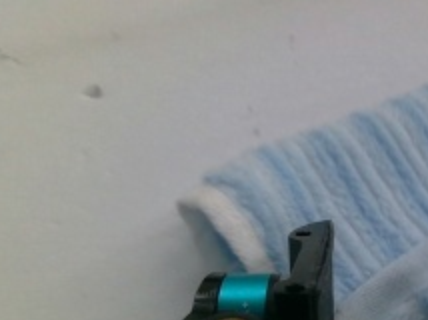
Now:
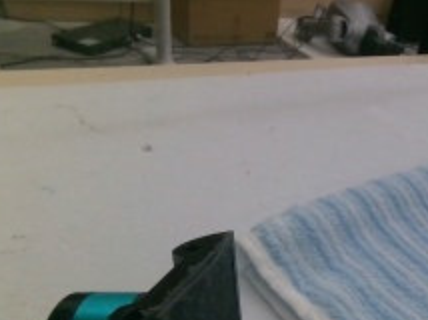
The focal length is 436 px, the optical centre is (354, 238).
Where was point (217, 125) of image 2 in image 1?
[206, 37]
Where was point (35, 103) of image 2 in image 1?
out of view
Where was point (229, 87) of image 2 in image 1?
out of view
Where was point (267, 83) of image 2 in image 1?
out of view
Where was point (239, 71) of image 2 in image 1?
out of view
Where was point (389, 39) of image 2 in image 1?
out of view
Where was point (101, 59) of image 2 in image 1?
out of view
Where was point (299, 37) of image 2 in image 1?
out of view
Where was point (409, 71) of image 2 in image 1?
out of view
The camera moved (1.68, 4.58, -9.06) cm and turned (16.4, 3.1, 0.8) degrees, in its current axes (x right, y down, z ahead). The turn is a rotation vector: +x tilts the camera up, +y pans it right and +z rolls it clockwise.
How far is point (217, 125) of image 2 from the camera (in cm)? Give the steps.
Same point in image 1: (206, 37)
Lens distortion: small
Corrected for the turn = (206, 37) rotated by (-16.4, -3.1, -0.8) degrees = (191, 174)
Shift in y = 174 − 125 = 49 px
Pixels from centre = 174 − 238 = -64 px
Depth = (focal length × move down − pixels from centre × move ahead) / shift = (436 × 4.58 − (-64) × (-9.06)) / 49 = (1996.88 − 579.84) / 49 = 1417.04 / 49 = 28.9 cm
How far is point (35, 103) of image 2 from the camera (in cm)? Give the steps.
Same point in image 1: out of view, so can't triangulate
Depth by eye ≈ 26.1 cm
